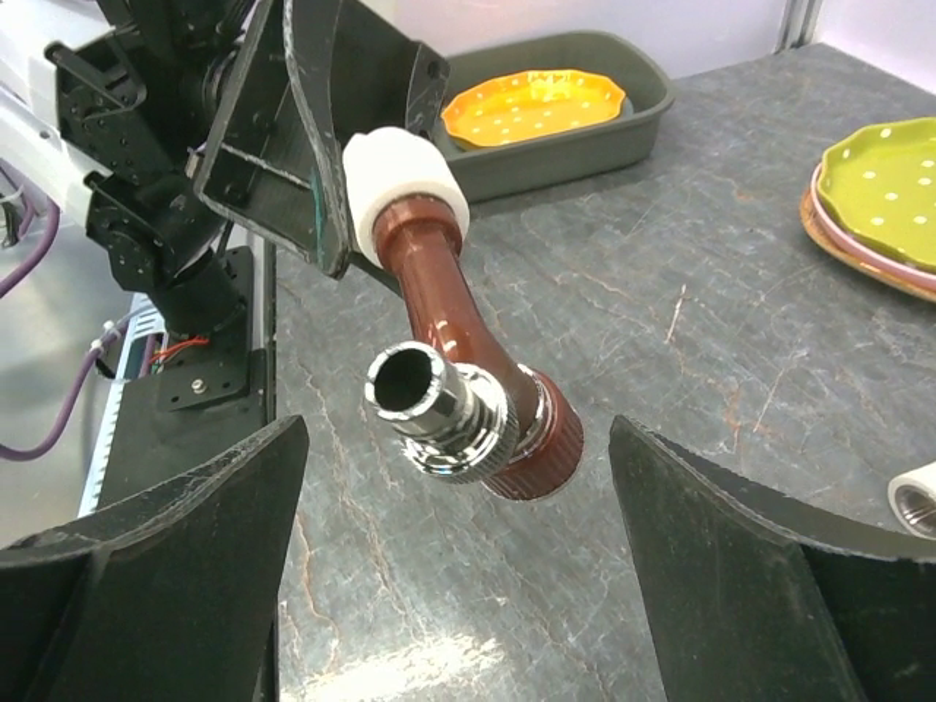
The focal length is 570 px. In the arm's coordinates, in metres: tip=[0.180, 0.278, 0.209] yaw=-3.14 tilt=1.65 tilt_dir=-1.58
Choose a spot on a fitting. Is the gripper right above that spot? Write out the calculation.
Fitting: pixel (454, 416)
Where the gripper would land: (506, 664)
Error right in the picture: about 0.004 m
Error up in the picture: about -0.028 m (as if seen from straight overhead; perspective puts the point's pixel above the landing spot)
Picture right, in the arm's axes = (cos(yaw), sin(yaw)) = (cos(-3.14), sin(-3.14)) = (-1.000, -0.002)
Picture up, in the arm's axes = (-sin(yaw), cos(yaw)) = (0.002, -1.000)
Move = error right * picture right + error up * picture up = 0.004 * (-1.000, -0.002) + (-0.028) * (0.002, -1.000) = (-0.004, 0.028) m
Goal = tip + move = (0.180, 0.278) + (-0.004, 0.028) = (0.176, 0.306) m
Distance to move = sqrt((-0.004)^2 + 0.028^2) = 0.028 m
Lined up (within 0.02 m)? 0.028 >= 0.02, so no
